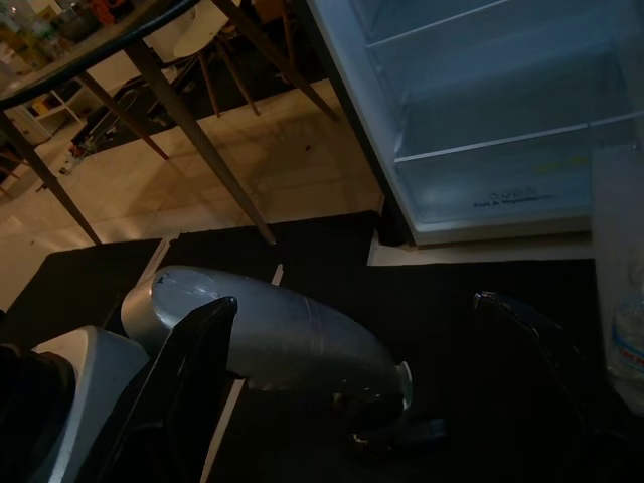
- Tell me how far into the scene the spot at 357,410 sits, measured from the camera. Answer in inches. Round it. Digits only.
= 22
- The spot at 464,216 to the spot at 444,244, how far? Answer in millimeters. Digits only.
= 100
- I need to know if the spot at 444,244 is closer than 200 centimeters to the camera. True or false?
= True.
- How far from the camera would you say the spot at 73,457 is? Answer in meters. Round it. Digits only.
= 0.21
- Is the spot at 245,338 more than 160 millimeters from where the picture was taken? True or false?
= True.
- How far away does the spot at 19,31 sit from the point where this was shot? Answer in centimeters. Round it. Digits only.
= 109
